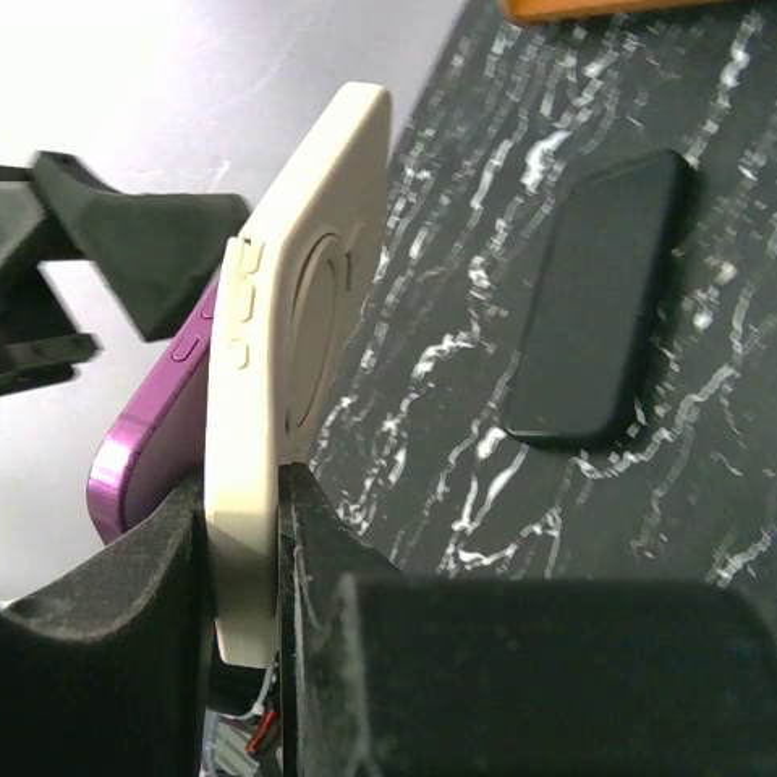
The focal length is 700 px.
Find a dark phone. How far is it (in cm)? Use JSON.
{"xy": [614, 235], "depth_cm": 34.9}
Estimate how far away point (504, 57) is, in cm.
54.6
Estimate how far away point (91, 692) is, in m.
0.050
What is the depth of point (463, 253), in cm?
49.5
